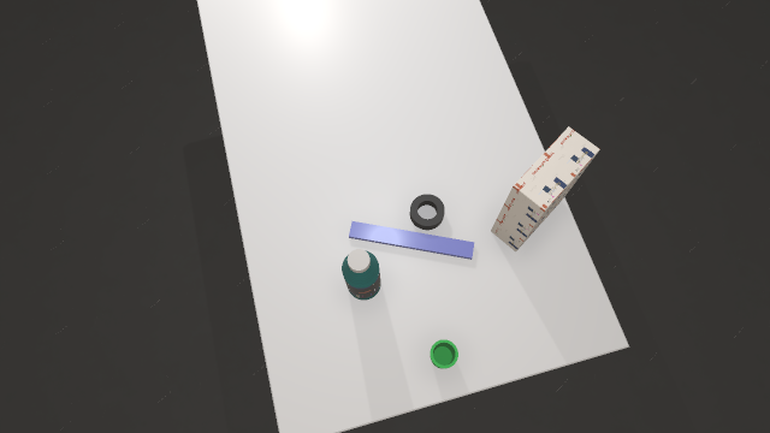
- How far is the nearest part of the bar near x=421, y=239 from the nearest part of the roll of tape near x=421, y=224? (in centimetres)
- Roughly 0.9 centimeters.
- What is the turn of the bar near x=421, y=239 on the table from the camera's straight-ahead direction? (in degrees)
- Roughly 76°.
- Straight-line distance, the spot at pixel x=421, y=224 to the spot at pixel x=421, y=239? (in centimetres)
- Roughly 2.5 centimeters.
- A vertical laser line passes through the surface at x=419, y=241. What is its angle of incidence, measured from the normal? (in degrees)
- Roughly 1°.
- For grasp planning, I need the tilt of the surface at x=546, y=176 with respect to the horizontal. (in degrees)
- Roughly 0°.
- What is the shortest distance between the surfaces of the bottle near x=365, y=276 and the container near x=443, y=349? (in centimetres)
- Roughly 11.6 centimeters.
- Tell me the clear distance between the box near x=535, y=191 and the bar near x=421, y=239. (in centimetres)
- Roughly 3.5 centimeters.
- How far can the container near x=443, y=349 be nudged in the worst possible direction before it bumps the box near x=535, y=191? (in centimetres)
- Roughly 18.2 centimeters.
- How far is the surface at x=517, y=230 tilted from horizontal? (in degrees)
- Roughly 90°.
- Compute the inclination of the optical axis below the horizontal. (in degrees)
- Roughly 69°.
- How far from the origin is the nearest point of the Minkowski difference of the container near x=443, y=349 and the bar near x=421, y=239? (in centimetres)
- Roughly 13.8 centimeters.
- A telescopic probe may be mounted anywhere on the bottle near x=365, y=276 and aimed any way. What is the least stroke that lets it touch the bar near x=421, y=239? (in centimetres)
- Roughly 4.3 centimeters.
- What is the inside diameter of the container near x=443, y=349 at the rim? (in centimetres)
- Roughly 3.2 centimeters.
